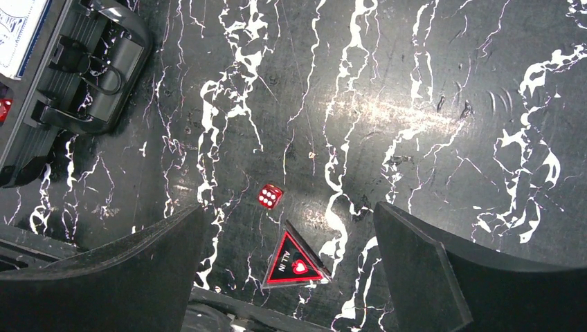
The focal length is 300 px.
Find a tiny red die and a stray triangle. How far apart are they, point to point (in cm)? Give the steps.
Tiny red die: pixel (270, 195), depth ≈ 27.9 cm
Stray triangle: pixel (298, 269), depth ≈ 28.7 cm
Gap in the image plane ≈ 7.6 cm
Depth gap = 28.7 − 27.9 = 0.8 cm
Straight-line distance = √(gap in the image plane² + depth gap²) = √(7.6² + 0.8²) = 7.6 cm
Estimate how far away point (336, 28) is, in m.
0.28
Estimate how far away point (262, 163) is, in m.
0.30
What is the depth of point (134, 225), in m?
0.33
